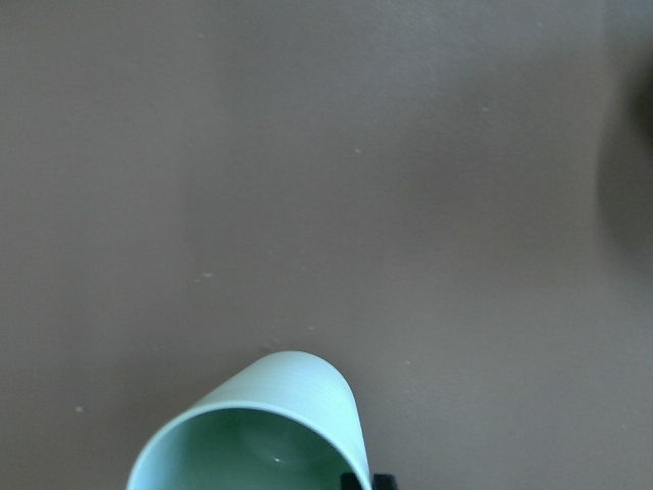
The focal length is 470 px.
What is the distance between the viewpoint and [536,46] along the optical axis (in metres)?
0.208

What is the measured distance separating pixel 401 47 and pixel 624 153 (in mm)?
110

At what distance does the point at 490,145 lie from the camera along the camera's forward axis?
0.696ft

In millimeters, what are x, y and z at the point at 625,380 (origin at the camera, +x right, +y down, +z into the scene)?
(136, 63, 215)

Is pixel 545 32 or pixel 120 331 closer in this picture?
pixel 545 32

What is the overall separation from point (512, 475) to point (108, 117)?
0.254m

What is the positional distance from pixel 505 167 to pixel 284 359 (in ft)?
0.430

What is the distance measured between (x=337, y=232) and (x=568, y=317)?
11.3 centimetres

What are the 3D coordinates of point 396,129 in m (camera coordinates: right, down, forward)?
(0.031, -0.052, 0.214)

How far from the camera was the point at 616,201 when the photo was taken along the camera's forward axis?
210 millimetres

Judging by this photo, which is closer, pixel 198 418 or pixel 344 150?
pixel 198 418

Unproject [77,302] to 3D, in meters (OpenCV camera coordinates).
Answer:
(-0.122, 0.029, 0.230)

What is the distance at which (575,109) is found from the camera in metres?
0.208

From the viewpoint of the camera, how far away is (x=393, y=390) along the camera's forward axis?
22.2cm

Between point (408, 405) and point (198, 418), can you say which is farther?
point (408, 405)

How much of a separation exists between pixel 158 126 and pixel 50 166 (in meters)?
0.057

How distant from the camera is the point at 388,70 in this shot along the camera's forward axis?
21.3cm

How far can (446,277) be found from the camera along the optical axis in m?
0.217

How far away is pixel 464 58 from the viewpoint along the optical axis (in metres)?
0.210

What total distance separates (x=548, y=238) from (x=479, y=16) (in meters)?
0.103

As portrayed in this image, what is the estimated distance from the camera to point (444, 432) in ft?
0.729
